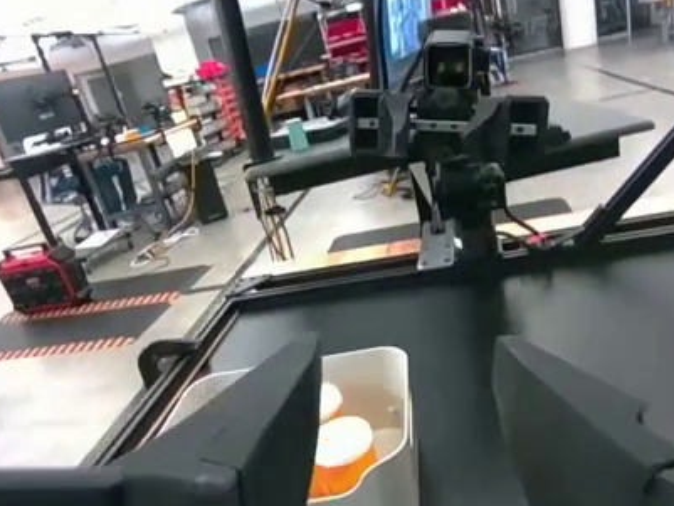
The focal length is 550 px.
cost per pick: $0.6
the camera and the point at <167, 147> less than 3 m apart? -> Nope
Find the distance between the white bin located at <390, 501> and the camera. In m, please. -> 0.35 m
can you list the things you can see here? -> there's a container with orange, white-topped items in it, black gripper fingers, another robot arm, a black table, a red machine on the floor, and desks with monitors.
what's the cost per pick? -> $0.6 per pick
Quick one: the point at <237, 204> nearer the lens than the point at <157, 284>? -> Nope
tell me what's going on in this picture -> a robot gripper is over a black table beside a container holding orange items with white tops, with another robot arm across from it and a busy workshop behind.
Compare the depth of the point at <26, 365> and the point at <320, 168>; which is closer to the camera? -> The point at <320, 168>
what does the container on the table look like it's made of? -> it looks like it's made of plastic.
